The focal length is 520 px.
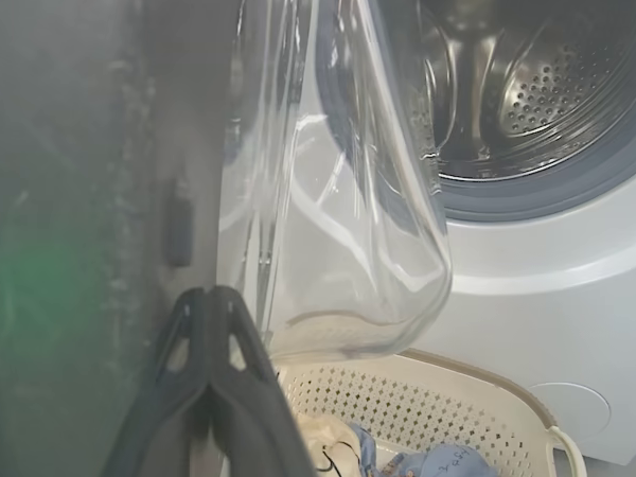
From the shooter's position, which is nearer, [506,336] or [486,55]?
[486,55]

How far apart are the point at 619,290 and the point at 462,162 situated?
0.189 metres

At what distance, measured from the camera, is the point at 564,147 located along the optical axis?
528 mm

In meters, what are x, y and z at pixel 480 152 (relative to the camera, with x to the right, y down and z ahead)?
(0.159, -0.087, 0.554)

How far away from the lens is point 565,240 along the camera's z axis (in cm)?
55.7

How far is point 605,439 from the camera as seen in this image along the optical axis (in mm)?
663

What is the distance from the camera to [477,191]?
55.7 cm

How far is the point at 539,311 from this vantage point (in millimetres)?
585

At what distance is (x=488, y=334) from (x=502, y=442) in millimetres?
115

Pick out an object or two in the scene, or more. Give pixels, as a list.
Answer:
- door [22,158]

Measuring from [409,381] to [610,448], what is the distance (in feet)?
0.792

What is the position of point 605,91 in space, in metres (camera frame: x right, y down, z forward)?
(0.249, -0.130, 0.497)

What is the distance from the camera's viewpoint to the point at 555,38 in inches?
19.13

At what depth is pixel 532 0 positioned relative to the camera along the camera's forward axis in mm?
472

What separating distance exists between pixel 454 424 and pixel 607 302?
0.210 metres

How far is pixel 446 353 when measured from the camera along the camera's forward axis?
63.7 cm
